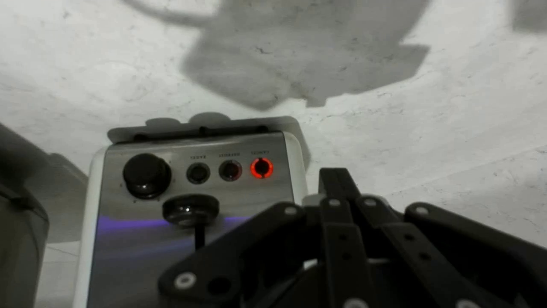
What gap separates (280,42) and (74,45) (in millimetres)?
115

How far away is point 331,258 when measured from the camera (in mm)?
87

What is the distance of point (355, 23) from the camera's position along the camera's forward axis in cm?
18.0

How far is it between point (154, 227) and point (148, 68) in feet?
0.336

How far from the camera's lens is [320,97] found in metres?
0.245

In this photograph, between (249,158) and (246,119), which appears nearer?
(249,158)

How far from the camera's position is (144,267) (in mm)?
195

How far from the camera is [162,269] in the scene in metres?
0.196

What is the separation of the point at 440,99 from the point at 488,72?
38 millimetres

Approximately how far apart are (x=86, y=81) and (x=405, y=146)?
30.7cm

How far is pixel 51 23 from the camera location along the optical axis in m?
0.158

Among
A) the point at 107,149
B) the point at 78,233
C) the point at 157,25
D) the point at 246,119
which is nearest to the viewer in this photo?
the point at 157,25

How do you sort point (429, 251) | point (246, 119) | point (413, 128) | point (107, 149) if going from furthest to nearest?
1. point (413, 128)
2. point (246, 119)
3. point (107, 149)
4. point (429, 251)

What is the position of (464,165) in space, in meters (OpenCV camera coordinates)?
(0.262, 0.015, 0.436)

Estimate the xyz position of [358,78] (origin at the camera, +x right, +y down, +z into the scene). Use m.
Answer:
(0.060, -0.055, 0.227)

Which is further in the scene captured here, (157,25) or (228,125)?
(228,125)

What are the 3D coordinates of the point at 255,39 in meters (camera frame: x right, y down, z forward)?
(-0.012, -0.067, 0.183)

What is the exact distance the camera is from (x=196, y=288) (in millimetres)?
83

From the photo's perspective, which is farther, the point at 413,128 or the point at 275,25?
the point at 413,128

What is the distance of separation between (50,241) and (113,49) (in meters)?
0.563

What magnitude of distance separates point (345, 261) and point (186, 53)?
153 mm

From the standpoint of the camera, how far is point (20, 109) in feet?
0.715

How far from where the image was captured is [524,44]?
215 mm
